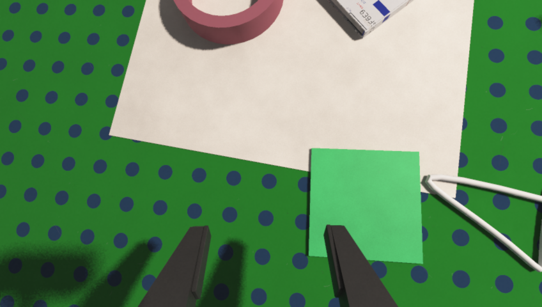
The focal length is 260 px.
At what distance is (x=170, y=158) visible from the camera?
0.721 ft

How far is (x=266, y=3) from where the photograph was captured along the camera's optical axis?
0.678 feet

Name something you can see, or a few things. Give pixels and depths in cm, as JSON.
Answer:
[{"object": "tile", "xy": [367, 201], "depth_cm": 19.9}]

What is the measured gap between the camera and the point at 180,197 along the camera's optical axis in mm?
214

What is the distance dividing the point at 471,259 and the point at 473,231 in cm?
2.0

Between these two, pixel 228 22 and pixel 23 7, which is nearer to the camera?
pixel 228 22

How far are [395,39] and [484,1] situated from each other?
0.082 metres

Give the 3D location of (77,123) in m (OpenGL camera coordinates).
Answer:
(-0.175, 0.027, -0.231)

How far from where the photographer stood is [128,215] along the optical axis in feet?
0.706

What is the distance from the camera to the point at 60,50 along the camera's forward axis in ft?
0.798

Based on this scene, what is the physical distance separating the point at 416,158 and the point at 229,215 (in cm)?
15.6

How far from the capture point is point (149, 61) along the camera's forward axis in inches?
9.20

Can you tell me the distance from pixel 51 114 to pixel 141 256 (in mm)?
155

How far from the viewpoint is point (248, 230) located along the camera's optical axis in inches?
8.11

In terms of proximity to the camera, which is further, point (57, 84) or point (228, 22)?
point (57, 84)

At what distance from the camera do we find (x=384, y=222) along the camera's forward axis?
19.6 centimetres

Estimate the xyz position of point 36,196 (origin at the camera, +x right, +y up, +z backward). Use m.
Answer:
(-0.205, -0.037, -0.224)

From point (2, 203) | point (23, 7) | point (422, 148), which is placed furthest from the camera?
point (23, 7)
